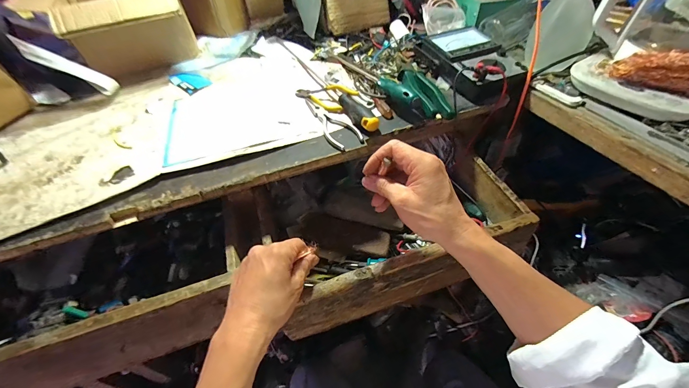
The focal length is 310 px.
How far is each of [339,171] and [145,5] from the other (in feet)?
1.529

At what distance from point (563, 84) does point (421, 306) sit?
79.0 cm

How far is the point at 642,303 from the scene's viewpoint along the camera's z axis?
0.574m

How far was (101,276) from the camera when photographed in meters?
0.473

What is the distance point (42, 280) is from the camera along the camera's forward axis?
45.5 centimetres

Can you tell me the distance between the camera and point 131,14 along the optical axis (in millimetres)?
548

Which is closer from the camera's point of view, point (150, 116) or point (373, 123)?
point (373, 123)

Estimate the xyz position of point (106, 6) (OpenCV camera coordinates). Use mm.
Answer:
(-424, -332, 543)

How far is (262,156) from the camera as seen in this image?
452 millimetres

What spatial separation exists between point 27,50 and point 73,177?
10.49 inches

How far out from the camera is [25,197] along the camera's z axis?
0.434 metres

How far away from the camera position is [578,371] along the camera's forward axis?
10.48 inches

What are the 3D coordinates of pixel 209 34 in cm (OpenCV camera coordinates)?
(-32.4, -38.2, 73.0)

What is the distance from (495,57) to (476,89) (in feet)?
0.242

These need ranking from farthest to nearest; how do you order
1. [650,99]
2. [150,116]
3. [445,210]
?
[150,116] > [650,99] > [445,210]

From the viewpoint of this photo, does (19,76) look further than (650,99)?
Yes

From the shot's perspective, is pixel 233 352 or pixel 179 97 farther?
pixel 179 97

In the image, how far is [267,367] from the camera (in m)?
0.981

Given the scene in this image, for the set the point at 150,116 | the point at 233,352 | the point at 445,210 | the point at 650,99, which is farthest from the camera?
the point at 150,116

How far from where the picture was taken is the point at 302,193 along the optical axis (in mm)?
567

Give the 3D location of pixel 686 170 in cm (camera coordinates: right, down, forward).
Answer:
(41.7, -2.9, 37.3)

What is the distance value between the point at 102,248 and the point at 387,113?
0.519 metres
